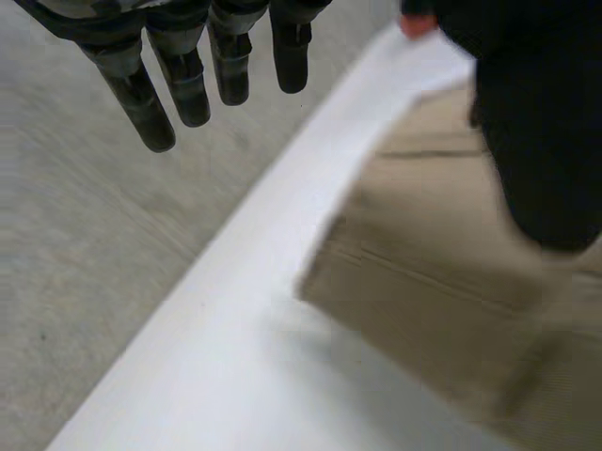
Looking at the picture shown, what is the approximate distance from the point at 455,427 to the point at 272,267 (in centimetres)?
25.2

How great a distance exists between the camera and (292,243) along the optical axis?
15.61 inches

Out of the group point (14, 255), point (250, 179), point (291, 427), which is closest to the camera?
point (291, 427)

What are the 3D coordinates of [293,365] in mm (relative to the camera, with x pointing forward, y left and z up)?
(264, 6, -98)

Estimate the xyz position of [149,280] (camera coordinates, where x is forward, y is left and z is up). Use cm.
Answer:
(57.0, 23.7, -8.0)

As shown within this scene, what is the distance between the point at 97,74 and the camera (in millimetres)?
530

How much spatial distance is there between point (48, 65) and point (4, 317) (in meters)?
0.341

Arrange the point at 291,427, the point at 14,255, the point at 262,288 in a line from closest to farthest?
the point at 291,427 < the point at 262,288 < the point at 14,255

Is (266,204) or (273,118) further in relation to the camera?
(273,118)

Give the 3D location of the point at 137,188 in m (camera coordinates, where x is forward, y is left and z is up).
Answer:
(0.561, 0.250, 0.062)

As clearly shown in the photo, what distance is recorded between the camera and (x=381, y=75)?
58.7 cm

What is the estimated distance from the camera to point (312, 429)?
214 mm

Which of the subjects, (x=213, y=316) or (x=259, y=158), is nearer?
(x=213, y=316)

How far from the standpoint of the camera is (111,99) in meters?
0.540

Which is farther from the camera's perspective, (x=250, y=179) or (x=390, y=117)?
(x=250, y=179)

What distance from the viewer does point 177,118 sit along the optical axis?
590mm

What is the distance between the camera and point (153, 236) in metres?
0.574

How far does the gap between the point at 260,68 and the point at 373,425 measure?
63.5 centimetres

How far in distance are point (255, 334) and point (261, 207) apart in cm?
26.4

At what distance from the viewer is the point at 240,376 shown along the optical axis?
0.298 metres

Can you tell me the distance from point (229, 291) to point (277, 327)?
0.439 feet

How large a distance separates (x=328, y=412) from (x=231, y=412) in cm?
9.5

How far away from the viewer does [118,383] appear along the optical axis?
0.472 meters
